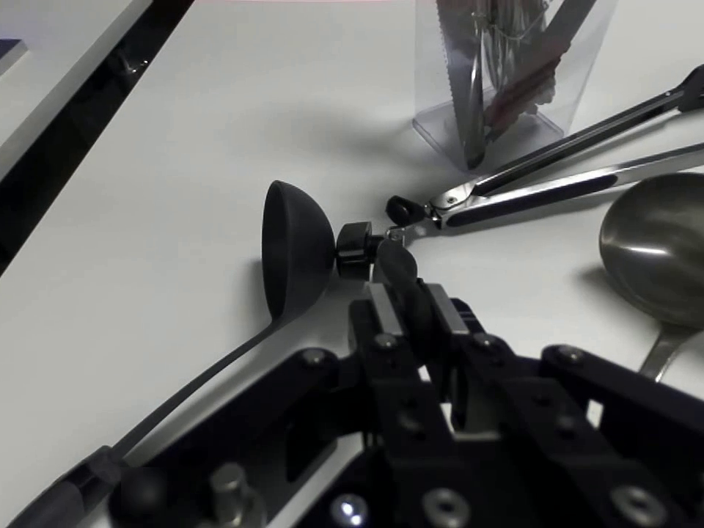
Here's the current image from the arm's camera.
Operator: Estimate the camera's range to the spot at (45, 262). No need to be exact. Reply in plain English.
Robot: The depth is 373 millimeters.
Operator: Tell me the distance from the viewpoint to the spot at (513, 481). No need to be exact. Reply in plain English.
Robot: 91 millimeters from the camera.
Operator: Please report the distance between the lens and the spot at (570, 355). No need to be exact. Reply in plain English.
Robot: It's 124 millimeters away.
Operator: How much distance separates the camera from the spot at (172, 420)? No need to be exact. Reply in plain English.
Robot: Roughly 287 millimeters from the viewpoint.
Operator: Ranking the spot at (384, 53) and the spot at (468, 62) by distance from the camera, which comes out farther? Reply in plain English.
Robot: The spot at (384, 53) is further away.
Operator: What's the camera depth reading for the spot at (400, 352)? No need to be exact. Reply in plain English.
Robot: The spot at (400, 352) sits about 124 millimeters away.
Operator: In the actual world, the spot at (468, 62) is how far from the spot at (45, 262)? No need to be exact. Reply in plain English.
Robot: They're about 346 millimeters apart.
